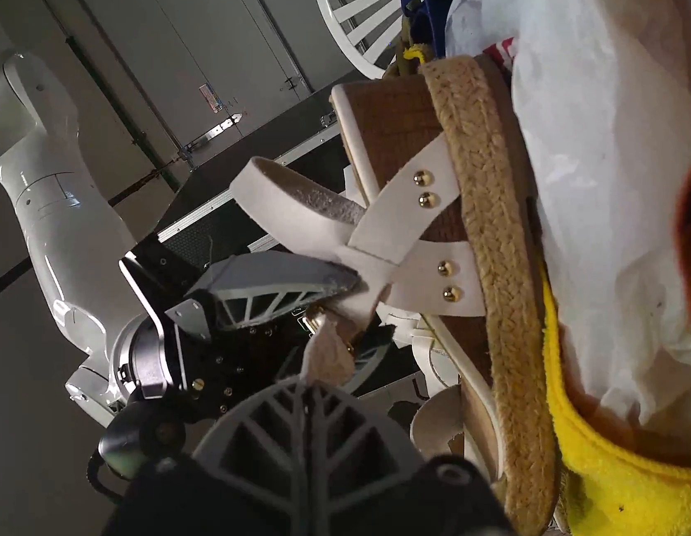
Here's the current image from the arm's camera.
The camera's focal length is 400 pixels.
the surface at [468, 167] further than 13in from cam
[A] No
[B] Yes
A
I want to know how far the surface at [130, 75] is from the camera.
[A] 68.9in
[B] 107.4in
B
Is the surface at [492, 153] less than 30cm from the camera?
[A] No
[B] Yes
B
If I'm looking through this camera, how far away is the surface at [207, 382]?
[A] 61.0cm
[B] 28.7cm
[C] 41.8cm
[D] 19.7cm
D
